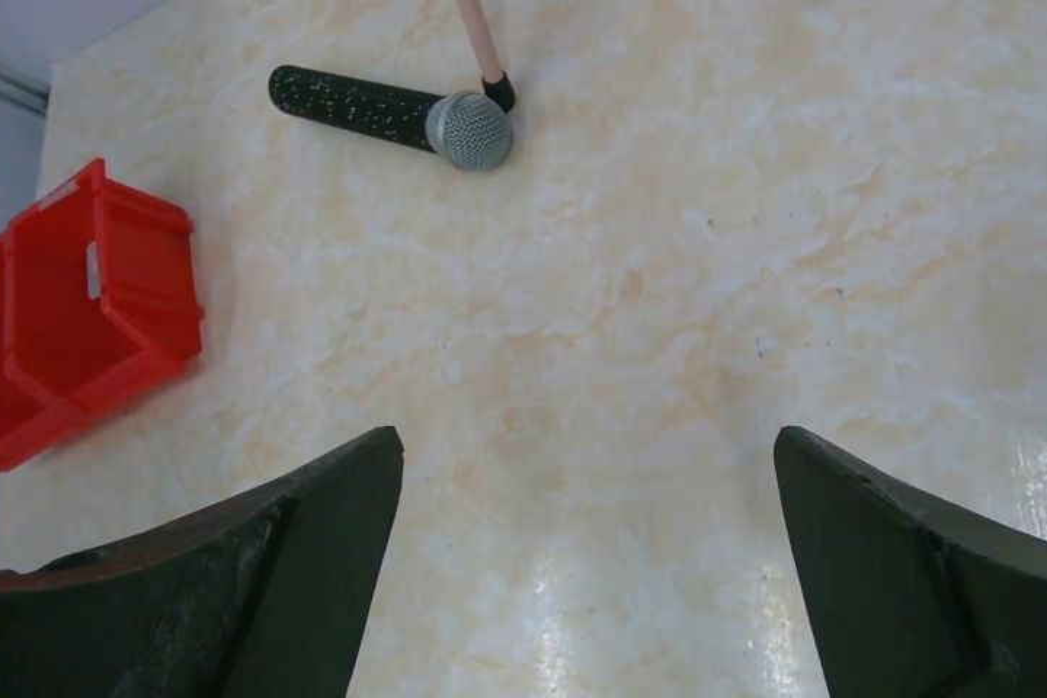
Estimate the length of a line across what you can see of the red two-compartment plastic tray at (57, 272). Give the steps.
Physical size ≈ 21.2 cm
Edges: (95, 160), (95, 420)
Size in the image = 420 - 160 = 260 px
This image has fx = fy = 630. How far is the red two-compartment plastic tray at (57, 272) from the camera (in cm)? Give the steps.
Depth = focal length × physical size / size in the image = 630 × 21.2 / 260 = 51.4 cm
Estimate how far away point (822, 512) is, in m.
0.118
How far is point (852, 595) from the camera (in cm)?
10.4
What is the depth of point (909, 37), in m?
0.341
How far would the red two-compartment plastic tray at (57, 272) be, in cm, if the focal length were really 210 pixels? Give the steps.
Depth = focal length × physical size / size in the image = 210 × 21.2 / 260 = 17.1 cm
